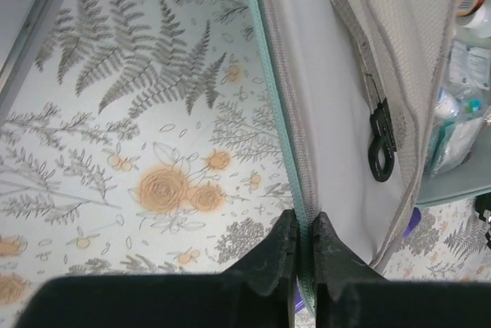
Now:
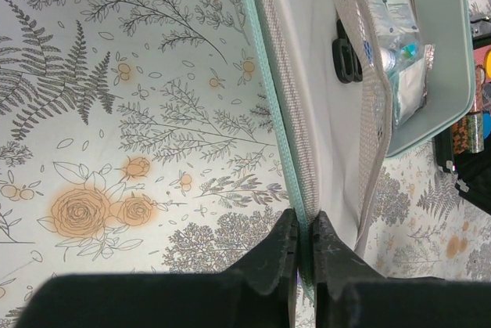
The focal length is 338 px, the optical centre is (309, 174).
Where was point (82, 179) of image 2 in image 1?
[172, 162]
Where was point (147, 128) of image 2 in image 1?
[237, 127]
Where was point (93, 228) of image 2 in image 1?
[169, 205]
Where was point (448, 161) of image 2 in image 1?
[487, 211]
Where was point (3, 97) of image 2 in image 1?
[131, 78]
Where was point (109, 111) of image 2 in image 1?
[211, 106]
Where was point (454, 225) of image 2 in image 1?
[470, 267]
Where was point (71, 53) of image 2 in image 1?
[195, 49]
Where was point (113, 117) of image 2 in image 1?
[212, 112]
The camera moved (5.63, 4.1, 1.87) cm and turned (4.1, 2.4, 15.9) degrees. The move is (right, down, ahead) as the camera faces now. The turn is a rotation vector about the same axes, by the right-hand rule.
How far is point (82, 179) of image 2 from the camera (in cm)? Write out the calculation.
In image 1: (172, 162)
Lens distortion: small
With the camera's turn undone = (172, 162) rotated by (-4.1, -2.4, -15.9) degrees = (160, 227)
Parallax in x = 160 − 82 = 78 px
Pixels from centre = 160 − 309 = -149 px
Depth = (focal length × move right − pixels from centre × move ahead) ÷ parallax = (338 × 5.63 − (-149) × 1.87) ÷ 78 = (1902.94 − (-278.63)) ÷ 78 = 2181.57 ÷ 78 = 28.0 cm
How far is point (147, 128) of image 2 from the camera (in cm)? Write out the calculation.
In image 1: (237, 127)
Lens distortion: small
With the camera's turn undone = (237, 127) rotated by (-4.1, -2.4, -15.9) degrees = (216, 174)
Parallax in x = 216 − 147 = 69 px
Pixels from centre = 216 − 309 = -93 px
Depth = (focal length × move right − pixels from centre × move ahead) ÷ parallax = (338 × 5.63 − (-93) × 1.87) ÷ 69 = (1902.94 − (-173.91)) ÷ 69 = 2076.85 ÷ 69 = 30.1 cm
